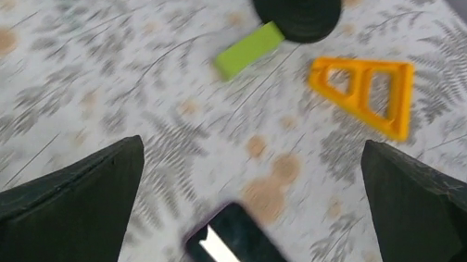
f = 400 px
(1) Moving sideways at a steady speed, the fern-print cloth located at (56, 5) would exit the picture quickest by heading which way, left or right?
Solution: left
(2) Is the fern-print cloth located at (56, 5) most distant from the left or right edge of the photo?
Solution: right
